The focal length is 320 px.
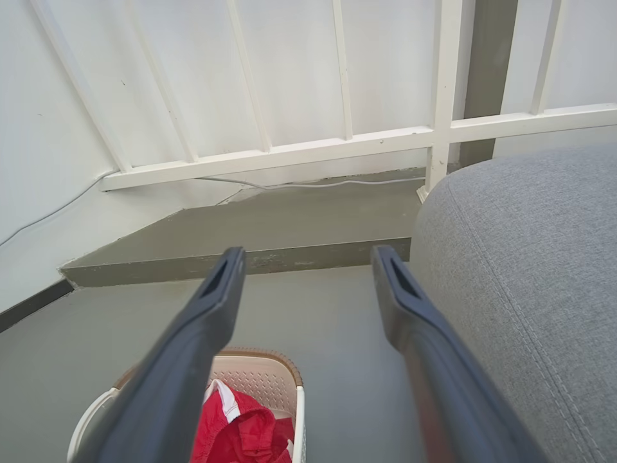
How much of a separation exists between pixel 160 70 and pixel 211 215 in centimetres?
40.8

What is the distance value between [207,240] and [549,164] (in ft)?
2.347

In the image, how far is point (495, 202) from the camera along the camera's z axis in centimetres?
32.4

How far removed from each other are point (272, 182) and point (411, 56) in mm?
520

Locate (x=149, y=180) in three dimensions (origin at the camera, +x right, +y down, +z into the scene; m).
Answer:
(-0.414, -0.133, 0.798)

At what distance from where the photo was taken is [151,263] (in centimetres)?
79.0

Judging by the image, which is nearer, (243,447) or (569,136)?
(243,447)

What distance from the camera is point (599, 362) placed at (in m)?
0.186

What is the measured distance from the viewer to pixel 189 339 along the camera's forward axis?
0.073 m

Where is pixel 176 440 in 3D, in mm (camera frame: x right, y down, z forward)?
(-26, 42, 61)

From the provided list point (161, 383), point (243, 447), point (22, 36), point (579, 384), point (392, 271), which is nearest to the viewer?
point (161, 383)

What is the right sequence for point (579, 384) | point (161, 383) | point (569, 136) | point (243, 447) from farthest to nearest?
point (569, 136) → point (243, 447) → point (579, 384) → point (161, 383)

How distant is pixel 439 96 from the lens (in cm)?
65.0

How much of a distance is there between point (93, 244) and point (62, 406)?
433 mm

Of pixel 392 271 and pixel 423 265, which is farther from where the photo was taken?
pixel 423 265

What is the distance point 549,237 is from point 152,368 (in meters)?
0.308

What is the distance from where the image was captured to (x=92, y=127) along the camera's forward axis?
2.460 feet

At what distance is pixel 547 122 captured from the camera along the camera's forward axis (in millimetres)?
660

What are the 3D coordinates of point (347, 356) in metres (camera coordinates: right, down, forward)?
(0.069, 0.224, 0.567)

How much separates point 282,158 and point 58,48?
0.545 metres

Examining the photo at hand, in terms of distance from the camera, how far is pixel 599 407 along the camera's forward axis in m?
0.172

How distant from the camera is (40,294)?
2.645 ft

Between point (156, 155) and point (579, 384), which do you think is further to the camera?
point (156, 155)
